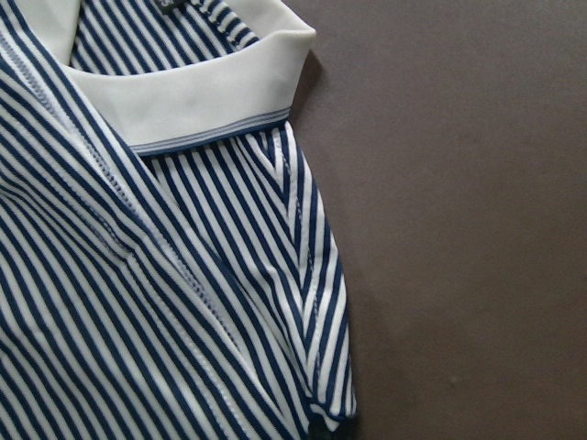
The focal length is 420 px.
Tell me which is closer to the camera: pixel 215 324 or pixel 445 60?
pixel 215 324

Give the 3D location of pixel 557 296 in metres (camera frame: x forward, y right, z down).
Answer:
(0.158, 0.098, 0.029)

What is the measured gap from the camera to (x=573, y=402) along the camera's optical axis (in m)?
0.15

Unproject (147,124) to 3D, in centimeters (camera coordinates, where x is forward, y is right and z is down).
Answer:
(17.6, -6.1, -3.9)

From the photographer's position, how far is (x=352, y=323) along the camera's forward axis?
0.16 metres

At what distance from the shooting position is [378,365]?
0.16 meters

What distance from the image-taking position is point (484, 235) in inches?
6.50

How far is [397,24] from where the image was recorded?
187 millimetres

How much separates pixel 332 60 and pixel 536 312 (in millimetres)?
131

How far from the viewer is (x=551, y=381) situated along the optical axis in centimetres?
15.2

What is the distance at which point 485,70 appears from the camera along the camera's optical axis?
0.18 meters

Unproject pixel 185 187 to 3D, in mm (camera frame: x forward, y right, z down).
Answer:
(172, -44, -13)

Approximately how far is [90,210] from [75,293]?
33 mm

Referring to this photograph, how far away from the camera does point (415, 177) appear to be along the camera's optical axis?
0.565ft

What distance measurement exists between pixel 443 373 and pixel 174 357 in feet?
0.33

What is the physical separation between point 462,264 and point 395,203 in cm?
3.5

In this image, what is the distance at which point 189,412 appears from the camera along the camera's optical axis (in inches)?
5.97

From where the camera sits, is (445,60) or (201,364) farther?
(445,60)

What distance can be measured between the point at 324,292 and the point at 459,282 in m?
0.05

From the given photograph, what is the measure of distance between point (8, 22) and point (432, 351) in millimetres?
228
